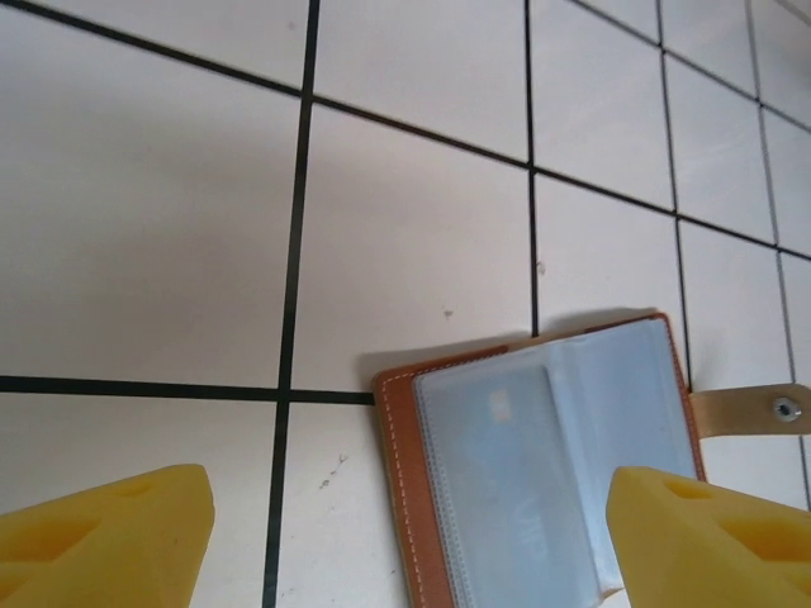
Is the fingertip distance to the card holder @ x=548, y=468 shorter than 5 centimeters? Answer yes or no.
No.
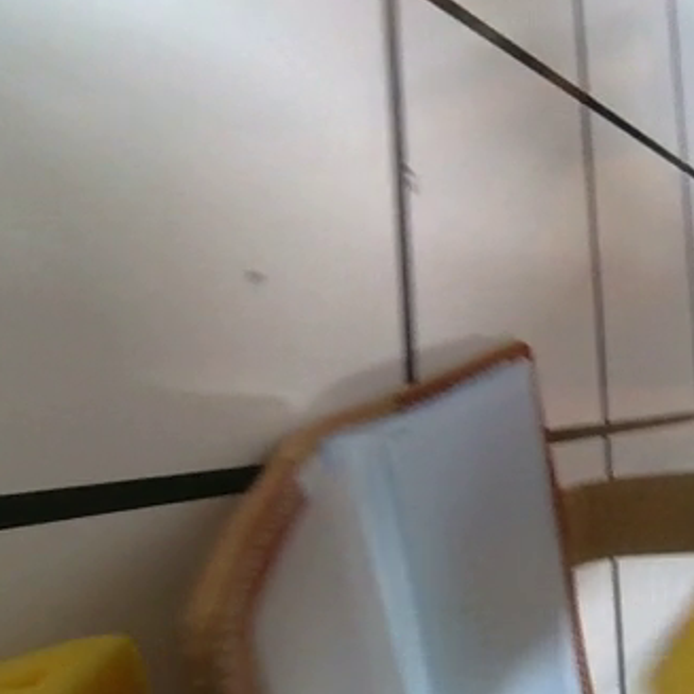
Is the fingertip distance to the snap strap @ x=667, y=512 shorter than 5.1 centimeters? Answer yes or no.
No.
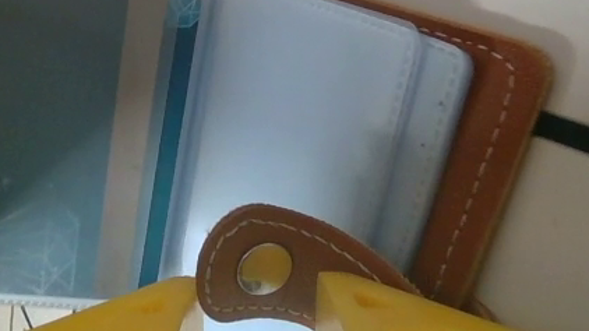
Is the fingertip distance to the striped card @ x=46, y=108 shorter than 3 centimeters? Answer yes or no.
No.
